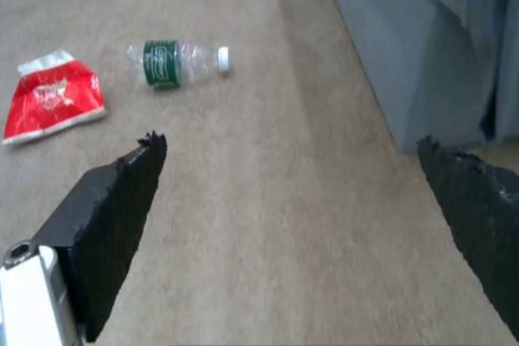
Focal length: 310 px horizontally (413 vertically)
The red snack bag at (56, 96) lies at a distance from the bottle at (162, 64) of about 184 mm.
A ruler laid along the bottle at (162, 64) would read about 175 mm.
From the viewpoint of this photo, the bottle at (162, 64) is 537 mm away.
